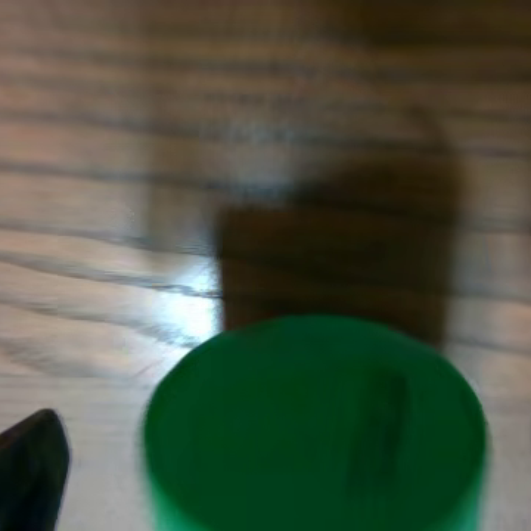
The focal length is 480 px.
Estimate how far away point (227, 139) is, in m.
0.105
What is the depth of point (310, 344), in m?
0.101
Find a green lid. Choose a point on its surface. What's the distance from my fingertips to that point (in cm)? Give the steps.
Where the fingertips would meet: pixel (288, 439), depth ≈ 9.5 cm
Green lid: pixel (314, 432), depth ≈ 8.4 cm
Forward = object depth - fingertip depth = 8.4 - 9.5 = -1.1 cm
Right of the fingertips ≈ 0.5 cm
Down from the fingertips ≈ -0.5 cm
Total distance = sqrt(forward^2 + right^2 + down^2) = sqrt((-1.1)^2 + 0.5^2 + (-0.5)^2) = 1.3 cm
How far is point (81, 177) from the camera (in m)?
0.112
